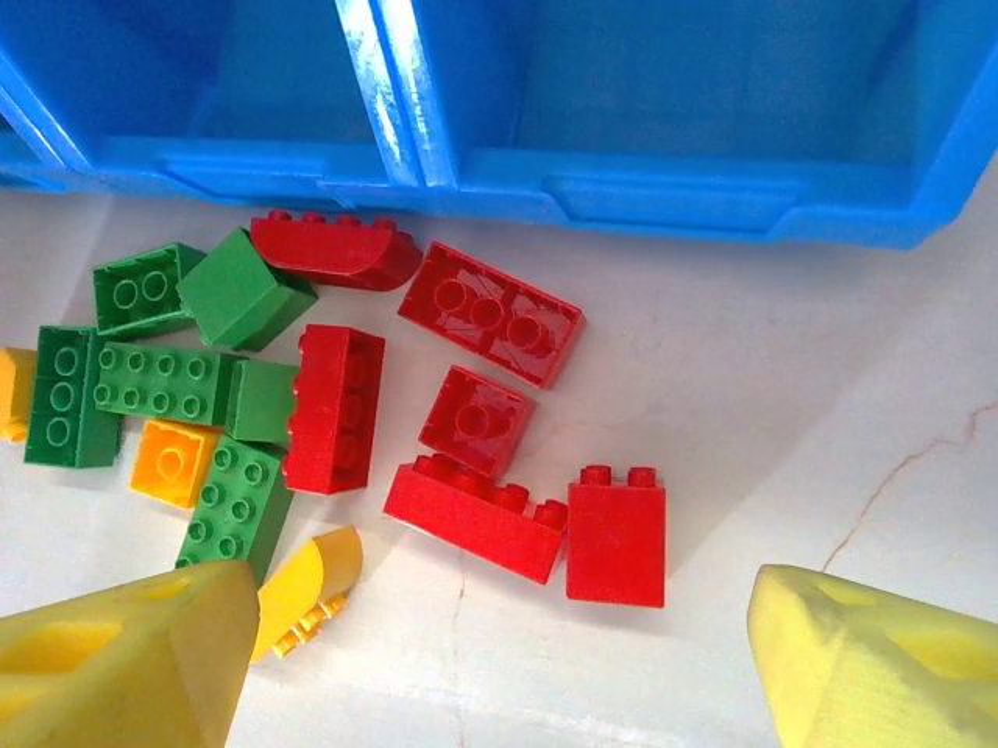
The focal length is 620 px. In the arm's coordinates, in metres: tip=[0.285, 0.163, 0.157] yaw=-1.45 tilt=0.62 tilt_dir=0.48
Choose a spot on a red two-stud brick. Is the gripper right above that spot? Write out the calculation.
Red two-stud brick: pixel (615, 521)
Spot straight below the gripper: (586, 511)
Offset right in the picture ≈ 0.010 m
Offset up in the picture ≈ -0.003 m
Picture right, in the arm's axes = (cos(yaw), sin(yaw)) = (cos(-1.45), sin(-1.45)) = (0.121, -0.993)
Picture up, in the arm's axes = (-sin(yaw), cos(yaw)) = (0.993, 0.121)
Move = offset right × picture right + offset up × picture up = 0.010 × (0.121, -0.993) + (-0.003) × (0.993, 0.121) = (-0.002, -0.010) m
New position = tip + move = (0.285, 0.163) + (-0.002, -0.010) = (0.283, 0.153) m
Distance to move = √((-0.002)² + (-0.010)²) = 0.010 m
Lined up (within 0.02 m)? 0.010 < 0.02, so yes
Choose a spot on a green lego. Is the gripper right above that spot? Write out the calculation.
Green lego: pixel (244, 303)
Spot straight below the gripper: (586, 511)
Offset right in the picture ≈ -0.135 m
Offset up in the picture ≈ 0.078 m
Picture right, in the arm's axes = (cos(yaw), sin(yaw)) = (cos(-1.45), sin(-1.45)) = (0.121, -0.993)
Picture up, in the arm's axes = (-sin(yaw), cos(yaw)) = (0.993, 0.121)
Move = offset right × picture right + offset up × picture up = -0.135 × (0.121, -0.993) + 0.078 × (0.993, 0.121) = (0.061, 0.143) m
New position = tip + move = (0.285, 0.163) + (0.061, 0.143) = (0.346, 0.306) m
Distance to move = √(0.061² + 0.143²) = 0.155 m
Lined up (within 0.02 m)? 0.155 ≥ 0.02, so no
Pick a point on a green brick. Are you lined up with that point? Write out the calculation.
Green brick: pixel (70, 435)
Spot straight below the gripper: (586, 511)
Offset right in the picture ≈ -0.232 m
Offset up in the picture ≈ 0.025 m
Picture right, in the arm's axes = (cos(yaw), sin(yaw)) = (cos(-1.45), sin(-1.45)) = (0.121, -0.993)
Picture up, in the arm's axes = (-sin(yaw), cos(yaw)) = (0.993, 0.121)
Move = offset right × picture right + offset up × picture up = -0.232 × (0.121, -0.993) + 0.025 × (0.993, 0.121) = (-0.003, 0.233) m
New position = tip + move = (0.285, 0.163) + (-0.003, 0.233) = (0.282, 0.396) m
Distance to move = √((-0.003)² + 0.233²) = 0.233 m
Lined up (within 0.02 m)? 0.233 ≥ 0.02, so no
